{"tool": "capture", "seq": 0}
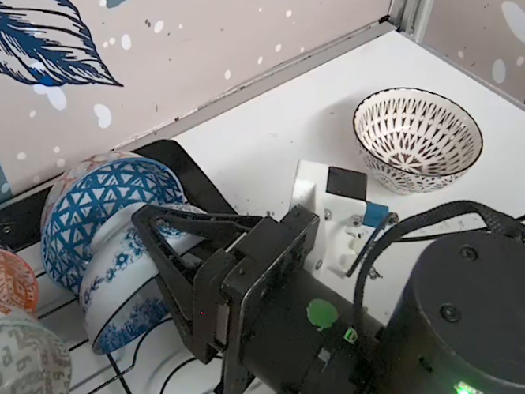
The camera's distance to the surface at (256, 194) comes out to 20.6 inches.
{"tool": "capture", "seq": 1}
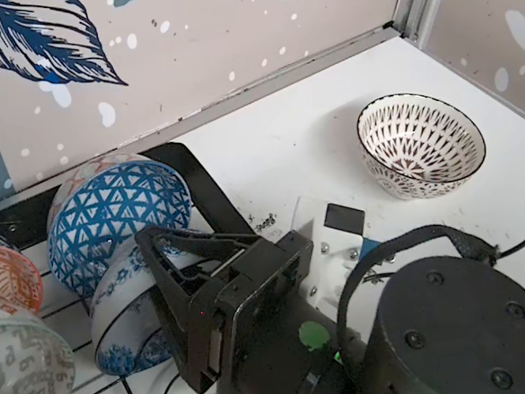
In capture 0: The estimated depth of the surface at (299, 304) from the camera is 10.2 inches.
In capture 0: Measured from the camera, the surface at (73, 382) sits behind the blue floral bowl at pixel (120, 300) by 2.6 inches.
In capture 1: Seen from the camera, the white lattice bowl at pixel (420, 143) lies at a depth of 22.0 inches.
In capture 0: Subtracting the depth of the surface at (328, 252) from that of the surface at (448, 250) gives -5.2 inches.
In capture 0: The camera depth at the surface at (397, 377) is 8.0 inches.
